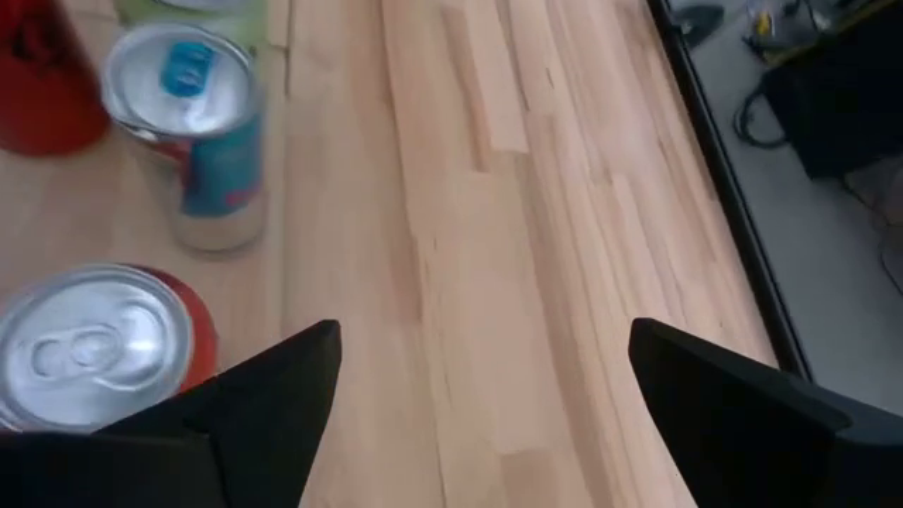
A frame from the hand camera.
For the fingers to line up with the silver can at (184, 93), the hand should shift eleven centimetres left.
For the fingers to line up with the red can at (54, 120), the hand should shift twenty-two centimetres left.
As shown by the wrist cam, the gripper reaches the silver can at (184, 93) in aim by moving up.
